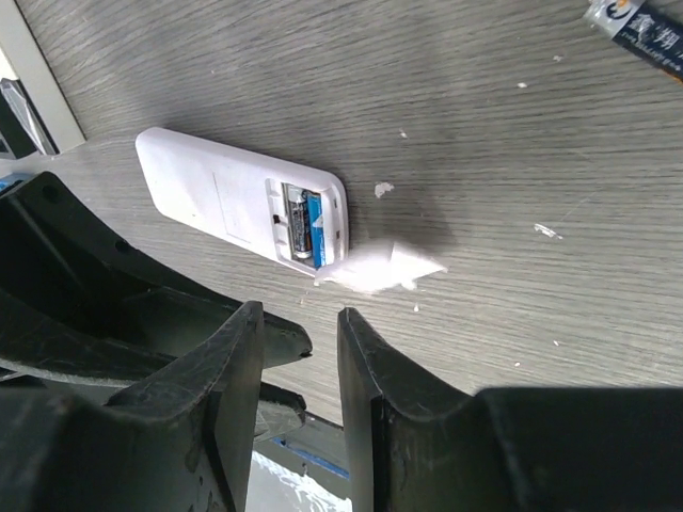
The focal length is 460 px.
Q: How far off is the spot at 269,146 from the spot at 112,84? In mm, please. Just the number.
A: 120
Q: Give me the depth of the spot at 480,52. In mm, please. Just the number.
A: 144
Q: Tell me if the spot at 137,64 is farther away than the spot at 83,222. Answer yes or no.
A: yes
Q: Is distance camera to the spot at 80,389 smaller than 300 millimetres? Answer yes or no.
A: yes
